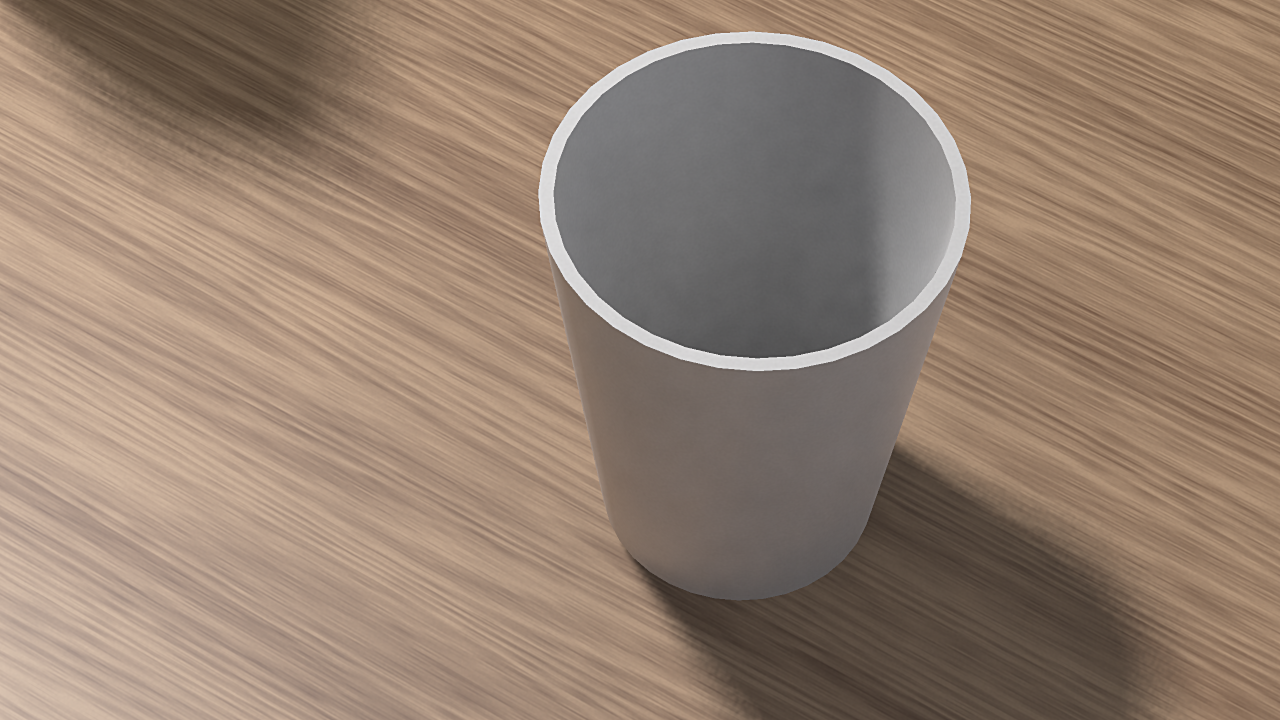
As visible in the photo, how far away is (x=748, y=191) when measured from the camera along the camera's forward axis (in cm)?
75.2

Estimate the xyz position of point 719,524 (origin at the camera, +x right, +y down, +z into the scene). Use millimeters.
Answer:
(17, 34, 733)

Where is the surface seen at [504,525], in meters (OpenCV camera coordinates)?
(-0.030, 0.036, 0.775)

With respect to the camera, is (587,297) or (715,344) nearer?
(587,297)

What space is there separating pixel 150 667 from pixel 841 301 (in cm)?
16.8

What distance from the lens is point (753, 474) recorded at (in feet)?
2.334

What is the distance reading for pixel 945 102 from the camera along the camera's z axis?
0.847 meters

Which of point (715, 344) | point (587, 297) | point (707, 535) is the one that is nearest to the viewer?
point (587, 297)

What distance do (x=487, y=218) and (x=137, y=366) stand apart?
9.0 cm

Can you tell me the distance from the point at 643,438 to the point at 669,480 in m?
0.014

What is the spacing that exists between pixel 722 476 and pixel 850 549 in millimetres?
67

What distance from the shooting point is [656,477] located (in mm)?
724

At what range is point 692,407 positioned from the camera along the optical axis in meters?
0.690

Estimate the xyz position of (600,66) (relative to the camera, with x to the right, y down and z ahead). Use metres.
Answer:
(-0.010, -0.071, 0.853)

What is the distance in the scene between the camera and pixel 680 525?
0.738 m

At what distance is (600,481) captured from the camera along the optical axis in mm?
763

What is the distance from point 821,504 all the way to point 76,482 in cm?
17.0

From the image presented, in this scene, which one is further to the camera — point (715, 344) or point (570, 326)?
point (715, 344)

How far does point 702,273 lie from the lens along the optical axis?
769mm

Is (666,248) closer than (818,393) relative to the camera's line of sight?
No

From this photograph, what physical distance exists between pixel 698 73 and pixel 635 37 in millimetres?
135

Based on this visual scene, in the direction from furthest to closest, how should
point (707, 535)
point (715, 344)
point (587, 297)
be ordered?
point (715, 344)
point (707, 535)
point (587, 297)

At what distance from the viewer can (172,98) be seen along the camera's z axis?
846mm
